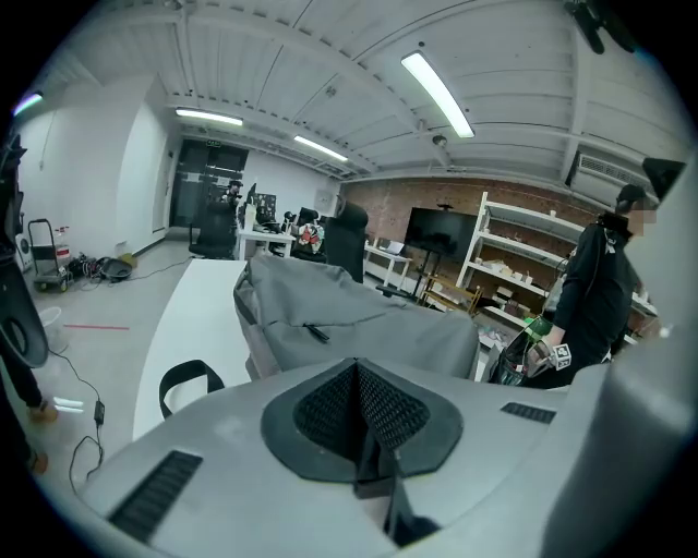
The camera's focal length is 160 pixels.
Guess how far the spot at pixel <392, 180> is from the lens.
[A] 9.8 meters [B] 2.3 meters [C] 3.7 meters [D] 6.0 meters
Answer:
C
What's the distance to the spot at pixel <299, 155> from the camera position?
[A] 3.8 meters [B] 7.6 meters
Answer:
A
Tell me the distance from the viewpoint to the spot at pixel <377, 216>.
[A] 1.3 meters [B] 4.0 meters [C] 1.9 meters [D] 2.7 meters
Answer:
B
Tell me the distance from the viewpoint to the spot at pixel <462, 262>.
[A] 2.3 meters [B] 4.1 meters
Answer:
A
